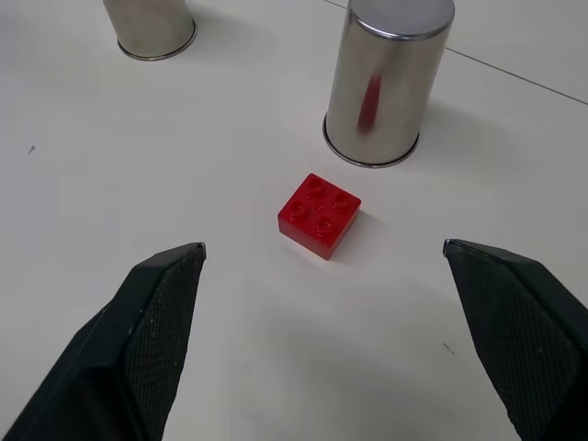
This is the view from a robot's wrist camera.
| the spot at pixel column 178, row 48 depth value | 270 millimetres |
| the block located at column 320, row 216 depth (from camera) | 183 millimetres |
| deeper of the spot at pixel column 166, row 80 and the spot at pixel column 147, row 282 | the spot at pixel column 166, row 80 |
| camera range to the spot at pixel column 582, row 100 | 249 millimetres |
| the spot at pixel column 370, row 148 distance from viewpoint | 215 millimetres |
